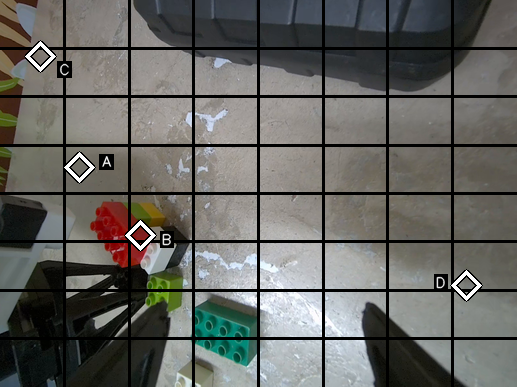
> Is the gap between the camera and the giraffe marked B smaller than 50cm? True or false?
True
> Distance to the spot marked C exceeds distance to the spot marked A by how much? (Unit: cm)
9.9
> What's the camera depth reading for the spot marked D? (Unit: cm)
14.3
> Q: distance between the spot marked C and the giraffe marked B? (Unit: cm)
52.9
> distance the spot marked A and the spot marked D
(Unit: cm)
50.0
